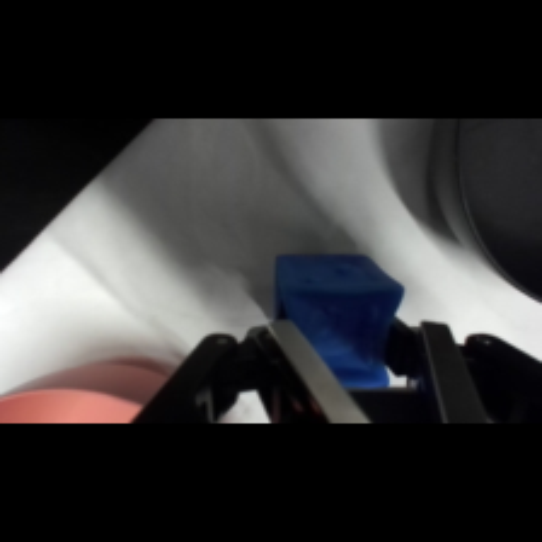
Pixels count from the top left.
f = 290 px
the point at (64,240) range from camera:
18 centimeters.
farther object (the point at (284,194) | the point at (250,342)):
The point at (284,194).
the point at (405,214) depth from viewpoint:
18 centimeters.
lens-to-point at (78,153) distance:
17 centimeters.
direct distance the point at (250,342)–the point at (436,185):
13 centimeters.
